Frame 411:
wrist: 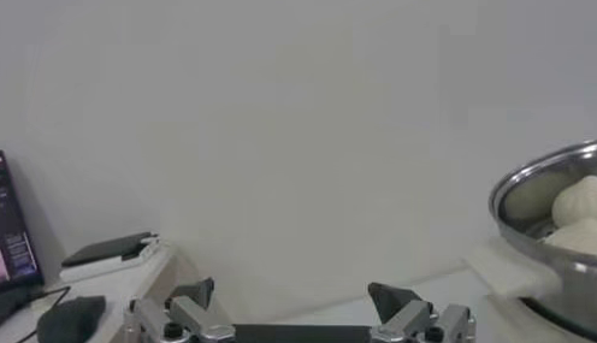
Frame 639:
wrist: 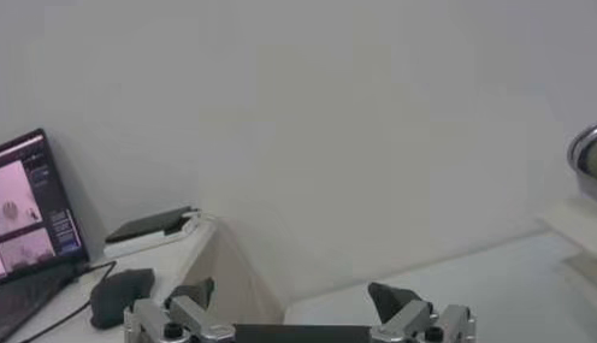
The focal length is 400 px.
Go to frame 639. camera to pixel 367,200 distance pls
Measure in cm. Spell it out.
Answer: sixty-seven centimetres
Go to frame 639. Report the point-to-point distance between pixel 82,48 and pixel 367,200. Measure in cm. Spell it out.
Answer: fifty-four centimetres
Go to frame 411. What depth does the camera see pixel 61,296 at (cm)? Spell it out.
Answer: fifty-five centimetres
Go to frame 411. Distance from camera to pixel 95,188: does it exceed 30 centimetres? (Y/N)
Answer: Y
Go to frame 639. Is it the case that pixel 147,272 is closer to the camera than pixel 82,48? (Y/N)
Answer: Y
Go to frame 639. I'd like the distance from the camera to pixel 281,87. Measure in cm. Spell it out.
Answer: sixty-four centimetres
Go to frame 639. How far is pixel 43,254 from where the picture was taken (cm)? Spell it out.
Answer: sixty-nine centimetres
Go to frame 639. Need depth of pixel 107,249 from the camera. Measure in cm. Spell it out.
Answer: sixty-five centimetres
